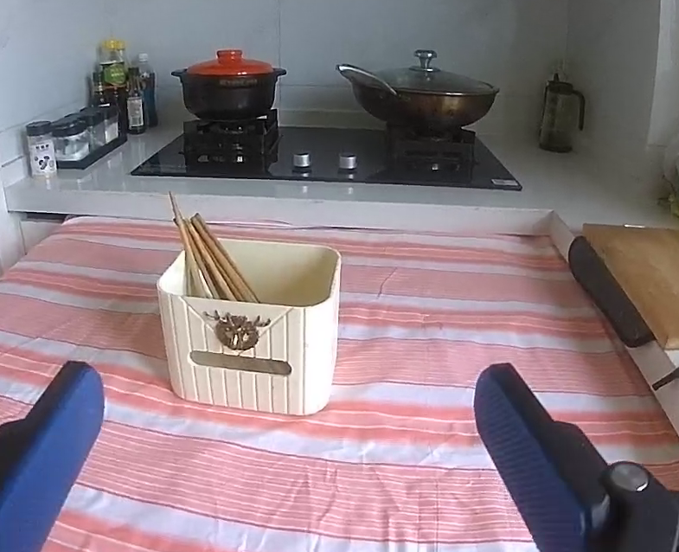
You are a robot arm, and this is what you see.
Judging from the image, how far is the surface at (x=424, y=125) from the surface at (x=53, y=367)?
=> 80.9 cm or so.
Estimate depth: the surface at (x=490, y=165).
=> That's 108.0 cm.
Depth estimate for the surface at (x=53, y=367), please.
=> Depth: 52.7 cm.
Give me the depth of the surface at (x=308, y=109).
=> It's about 138.0 cm away.
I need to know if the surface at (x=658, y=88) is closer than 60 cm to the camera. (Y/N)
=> N
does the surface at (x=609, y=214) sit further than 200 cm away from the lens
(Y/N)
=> N
